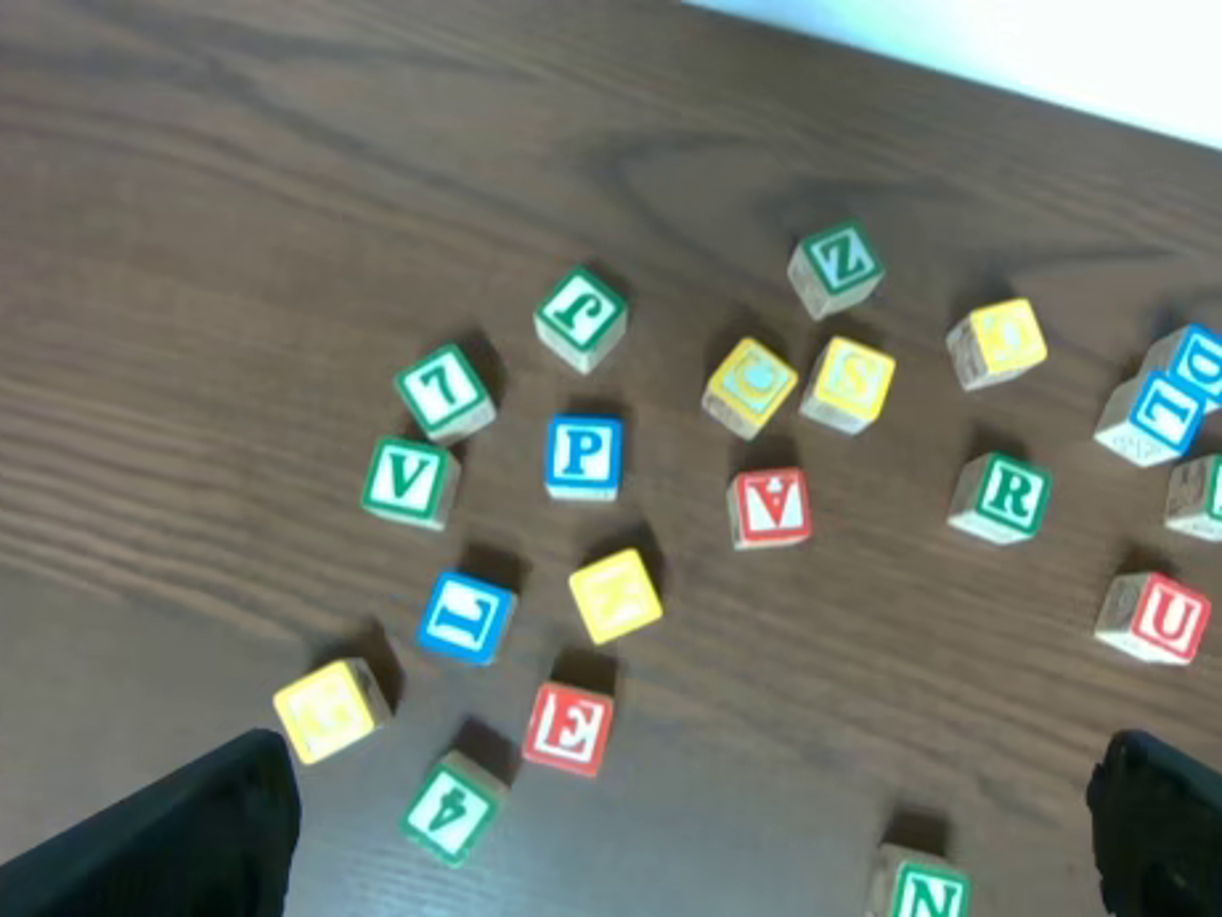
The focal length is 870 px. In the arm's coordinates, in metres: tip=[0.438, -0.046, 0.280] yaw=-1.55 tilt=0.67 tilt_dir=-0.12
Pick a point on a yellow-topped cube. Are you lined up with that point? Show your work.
Yellow-topped cube: at (613, 592)
Where the gripper would land if lowered vertically: (611, 691)
Error right in the picture ≈ -0.001 m
Error up in the picture ≈ 0.040 m
Picture right, in the arm's axes = (cos(yaw), sin(yaw)) = (cos(-1.55), sin(-1.55)) = (0.021, -1.000)
Picture up, in the arm's axes = (-sin(yaw), cos(yaw)) = (1.000, 0.021)
Move = error right · picture right + error up · picture up = -0.001 · (0.021, -1.000) + 0.040 · (1.000, 0.021) = (0.040, 0.002) m
Goal = tip + move = (0.438, -0.046) + (0.040, 0.002) = (0.478, -0.044) m
Length of the move = √(0.040² + 0.002²) = 0.040 m
Lined up (within 0.02 m)? 0.040 ≥ 0.02, so no
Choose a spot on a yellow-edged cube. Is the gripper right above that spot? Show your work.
Yellow-edged cube: at (854, 369)
Where the gripper would land if lowered vertically: (611, 691)
Error right in the picture ≈ 0.101 m
Error up in the picture ≈ 0.138 m
Picture right, in the arm's axes = (cos(yaw), sin(yaw)) = (cos(-1.55), sin(-1.55)) = (0.021, -1.000)
Picture up, in the arm's axes = (-sin(yaw), cos(yaw)) = (1.000, 0.021)
Move = error right · picture right + error up · picture up = 0.101 · (0.021, -1.000) + 0.138 · (1.000, 0.021) = (0.140, -0.098) m
Goal = tip + move = (0.438, -0.046) + (0.140, -0.098) = (0.578, -0.144) m
Length of the move = √(0.140² + (-0.098)²) = 0.171 m
Lined up (within 0.02 m)? 0.171 ≥ 0.02, so no
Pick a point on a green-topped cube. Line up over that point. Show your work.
Green-topped cube: at (584, 308)
Where the gripper would land if lowered vertically: (611, 691)
Error right in the picture ≈ -0.018 m
Error up in the picture ≈ 0.161 m
Picture right, in the arm's axes = (cos(yaw), sin(yaw)) = (cos(-1.55), sin(-1.55)) = (0.021, -1.000)
Picture up, in the arm's axes = (-sin(yaw), cos(yaw)) = (1.000, 0.021)
Move = error right · picture right + error up · picture up = -0.018 · (0.021, -1.000) + 0.161 · (1.000, 0.021) = (0.161, 0.021) m
Goal = tip + move = (0.438, -0.046) + (0.161, 0.021) = (0.599, -0.025) m
Length of the move = √(0.161² + 0.021²) = 0.162 m
Lined up before the move (within 0.02 m)? 0.162 ≥ 0.02, so no
